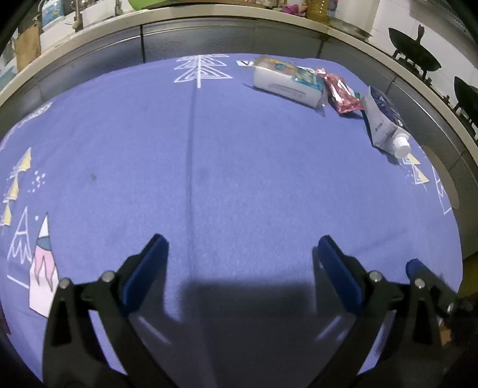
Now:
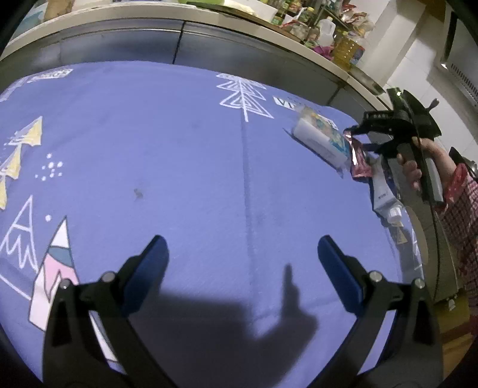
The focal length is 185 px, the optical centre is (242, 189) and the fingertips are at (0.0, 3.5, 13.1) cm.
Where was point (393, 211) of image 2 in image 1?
[397, 142]
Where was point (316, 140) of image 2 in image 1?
[278, 83]
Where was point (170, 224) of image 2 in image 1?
[115, 196]
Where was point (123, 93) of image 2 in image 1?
[88, 105]
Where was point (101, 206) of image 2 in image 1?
[69, 195]
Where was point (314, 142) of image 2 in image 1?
[277, 86]
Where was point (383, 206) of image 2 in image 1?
[384, 138]
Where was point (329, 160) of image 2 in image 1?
[302, 101]
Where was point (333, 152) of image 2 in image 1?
[302, 90]
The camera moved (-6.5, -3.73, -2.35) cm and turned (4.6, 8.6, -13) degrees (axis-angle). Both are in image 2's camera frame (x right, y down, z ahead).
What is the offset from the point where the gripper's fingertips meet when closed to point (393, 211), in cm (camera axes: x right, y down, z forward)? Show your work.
Same point in image 1: (397, 142)
Lens distortion: too large to triangulate
Depth ≈ 21.9 cm
Right of the camera ≈ 24.0 cm
Down from the camera ≈ 3.6 cm
From the fingertips = (right, down, depth) - fingertips = (24.0, 3.6, 21.9) - (0.0, 3.5, 13.1) = (24.0, 0.1, 8.8) cm
Is that point where the fingertips would close? no
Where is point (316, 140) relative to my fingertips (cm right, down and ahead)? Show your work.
Same point in image 1: (278, 83)
Lens distortion: noticeable, but triangulation still works here
Without the rotation = (278, 83) rotated by (-4.6, -8.6, 13) degrees = (269, 111)
Disparity in x = 269 - 316 = -47 px
Pixels from centre = 269 - 242 = 27 px
Depth = (focal length × move right - pixels from centre × move ahead) / disparity = (185 × (-6.5) - 27 × (-2.35)) / (-47) = (-1202.5 - (-63.45)) / (-47) = -1139.05 / (-47) = 24.2 cm
Right of the camera ≈ 10.6 cm
Down from the camera ≈ -7.0 cm
From the fingertips = (right, down, depth) - fingertips = (10.6, -7.0, 24.2) - (0.0, 3.5, 13.1) = (10.6, -10.5, 11.1) cm
Is that point where the fingertips would close? no
